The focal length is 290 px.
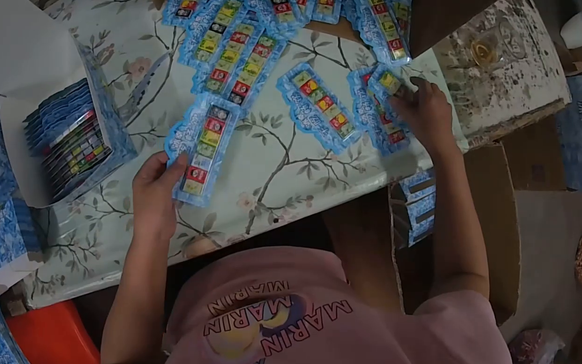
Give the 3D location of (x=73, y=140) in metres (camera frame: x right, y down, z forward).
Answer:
(-0.317, -0.067, 0.332)

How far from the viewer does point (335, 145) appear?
0.43 m

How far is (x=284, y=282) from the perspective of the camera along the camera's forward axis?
343 mm

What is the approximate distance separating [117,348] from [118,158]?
0.821ft

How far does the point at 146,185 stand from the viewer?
31.2cm

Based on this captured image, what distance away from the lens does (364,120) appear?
44.4 centimetres

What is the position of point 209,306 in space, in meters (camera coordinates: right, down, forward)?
(-0.100, 0.151, 0.320)

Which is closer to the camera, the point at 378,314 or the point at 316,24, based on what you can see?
the point at 378,314

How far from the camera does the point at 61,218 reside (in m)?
0.36

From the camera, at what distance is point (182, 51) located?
0.40 meters

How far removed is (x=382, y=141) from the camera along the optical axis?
1.464 feet

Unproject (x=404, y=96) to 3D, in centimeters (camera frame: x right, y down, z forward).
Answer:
(18.9, -14.4, 43.9)

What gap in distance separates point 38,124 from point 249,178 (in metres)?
0.34

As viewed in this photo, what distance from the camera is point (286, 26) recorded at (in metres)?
0.40

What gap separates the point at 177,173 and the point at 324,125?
224mm

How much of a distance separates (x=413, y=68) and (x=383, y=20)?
0.339 ft

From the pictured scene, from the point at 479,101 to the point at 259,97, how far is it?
17.43 inches

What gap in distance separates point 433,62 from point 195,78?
1.390ft

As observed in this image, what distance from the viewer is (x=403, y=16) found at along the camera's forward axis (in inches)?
16.89
